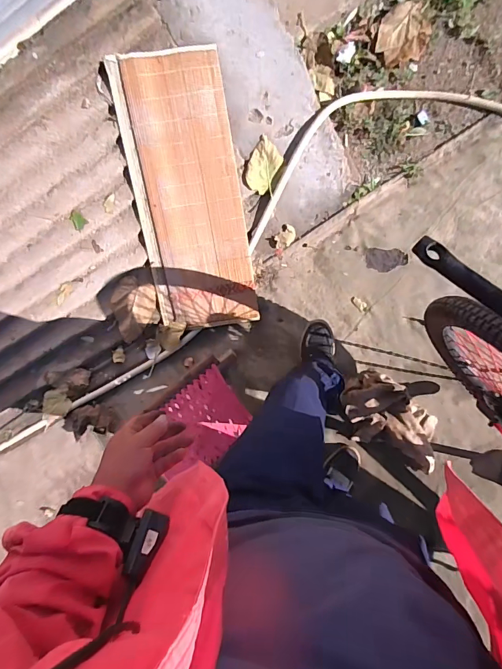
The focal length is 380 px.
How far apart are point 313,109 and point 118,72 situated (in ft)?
1.792

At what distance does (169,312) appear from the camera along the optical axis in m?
1.263

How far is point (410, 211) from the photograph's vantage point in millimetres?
1189

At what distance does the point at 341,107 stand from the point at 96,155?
0.768 meters

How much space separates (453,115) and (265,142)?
0.593 metres

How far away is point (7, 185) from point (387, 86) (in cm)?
119.0

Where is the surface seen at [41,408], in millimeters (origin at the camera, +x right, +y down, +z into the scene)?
(-743, 261, 1358)

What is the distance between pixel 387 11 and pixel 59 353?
151.1cm

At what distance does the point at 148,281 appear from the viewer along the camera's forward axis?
48.65 inches

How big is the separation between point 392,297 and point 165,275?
0.727 m

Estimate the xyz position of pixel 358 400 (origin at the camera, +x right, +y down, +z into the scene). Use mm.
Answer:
(327, 201, 1160)

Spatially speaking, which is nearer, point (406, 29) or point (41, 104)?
point (41, 104)

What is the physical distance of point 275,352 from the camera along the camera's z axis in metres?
1.252

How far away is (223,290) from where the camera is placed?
48.82 inches

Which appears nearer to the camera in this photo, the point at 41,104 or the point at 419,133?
the point at 41,104

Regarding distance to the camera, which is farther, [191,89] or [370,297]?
[370,297]

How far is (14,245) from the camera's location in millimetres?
1168

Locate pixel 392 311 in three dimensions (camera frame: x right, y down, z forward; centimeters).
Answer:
(44.5, -7.4, 120.5)

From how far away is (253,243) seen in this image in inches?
47.67

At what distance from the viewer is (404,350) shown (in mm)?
1194

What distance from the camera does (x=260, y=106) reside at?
1106mm
